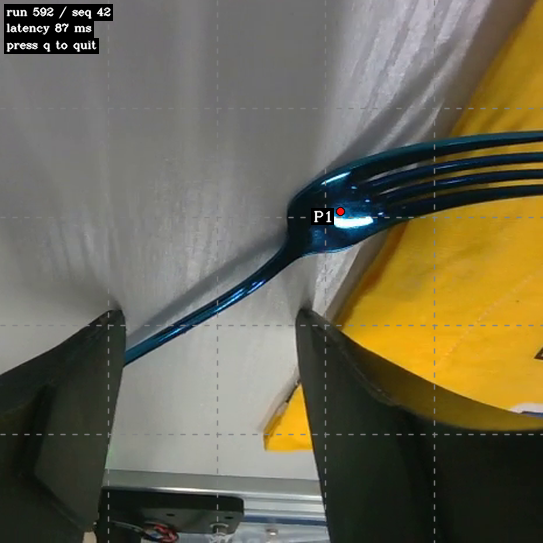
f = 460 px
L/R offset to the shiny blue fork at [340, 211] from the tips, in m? 0.031 to the right
